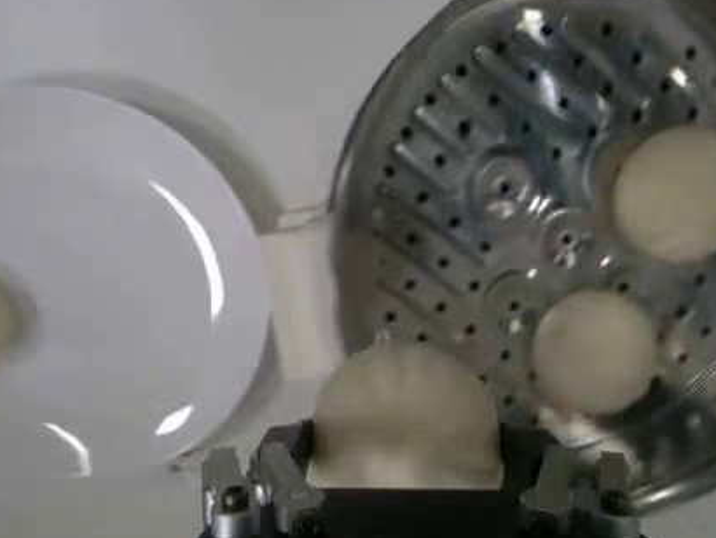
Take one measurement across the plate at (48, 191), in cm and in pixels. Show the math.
True span ≈ 32.5 cm
Opposite edges: (61, 89), (61, 474)
Span in the image = 474 - 89 = 385 px
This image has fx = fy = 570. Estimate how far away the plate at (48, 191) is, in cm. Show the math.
Distance = focal length × true span / span in the image = 570 × 32.5 / 385 = 48.1 cm
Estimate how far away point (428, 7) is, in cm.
44.1
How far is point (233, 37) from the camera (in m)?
0.434
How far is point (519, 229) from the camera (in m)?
0.345
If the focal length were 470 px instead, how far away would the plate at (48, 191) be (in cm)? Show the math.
Distance = focal length × true span / span in the image = 470 × 32.5 / 385 = 39.7 cm
